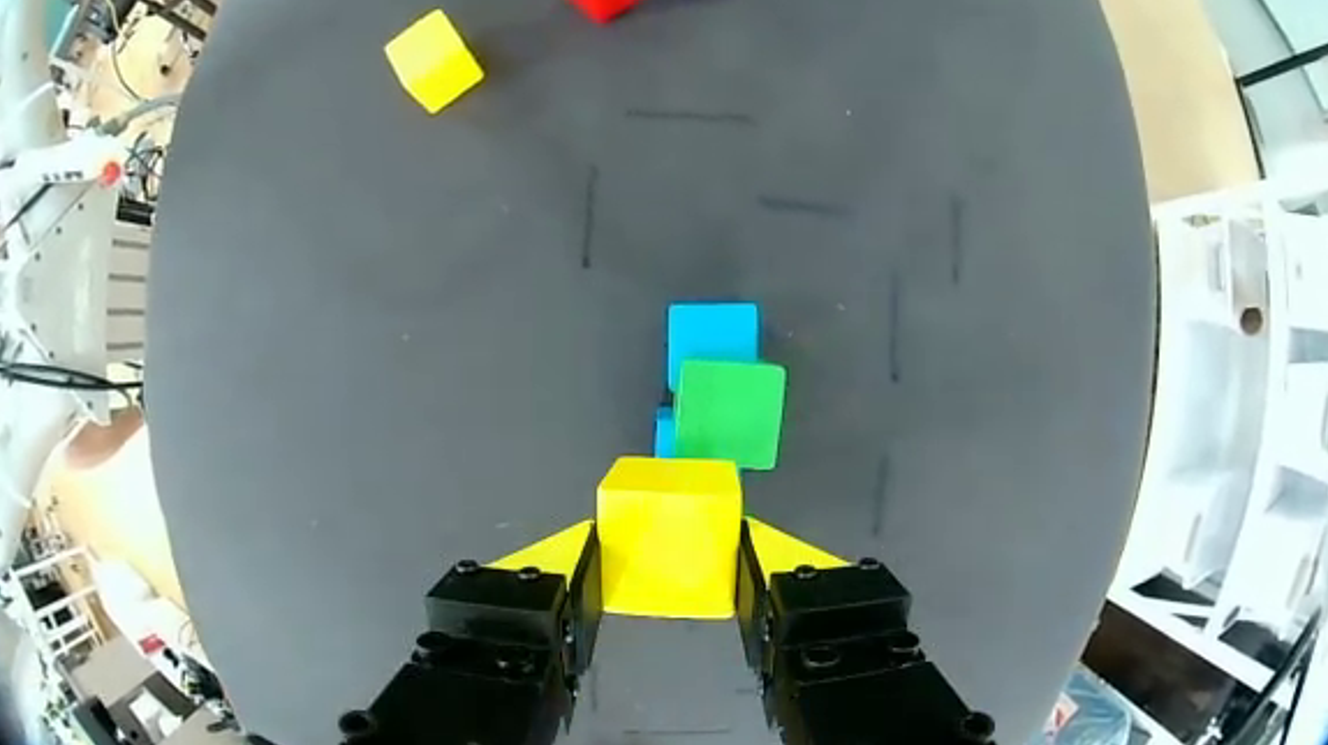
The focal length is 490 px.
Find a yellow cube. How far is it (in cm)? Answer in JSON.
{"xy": [431, 58], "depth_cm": 15.4}
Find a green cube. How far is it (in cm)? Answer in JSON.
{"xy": [729, 401], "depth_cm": 13.5}
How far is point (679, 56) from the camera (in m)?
0.187
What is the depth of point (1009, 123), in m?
0.194
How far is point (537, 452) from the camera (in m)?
0.192
